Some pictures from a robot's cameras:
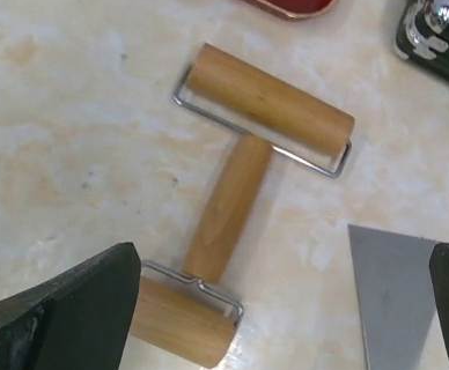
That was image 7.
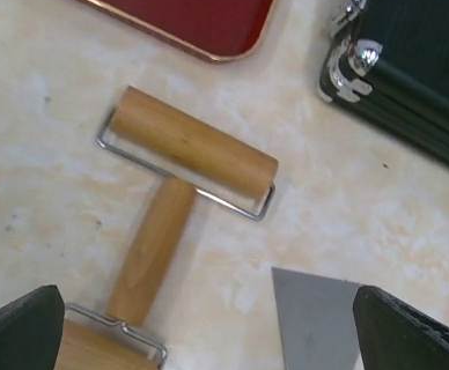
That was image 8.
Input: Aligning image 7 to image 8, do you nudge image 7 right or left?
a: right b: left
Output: b: left
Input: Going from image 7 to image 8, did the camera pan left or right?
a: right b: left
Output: a: right
